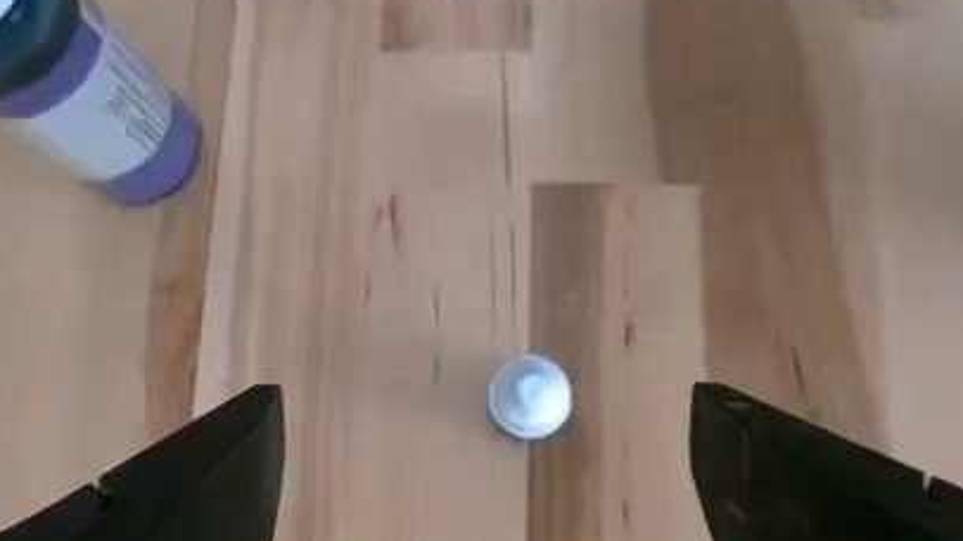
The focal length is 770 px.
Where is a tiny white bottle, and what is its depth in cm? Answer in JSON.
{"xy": [530, 399], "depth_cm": 15.7}
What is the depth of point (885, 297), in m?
0.193
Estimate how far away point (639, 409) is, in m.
0.193
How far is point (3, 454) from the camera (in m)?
0.205
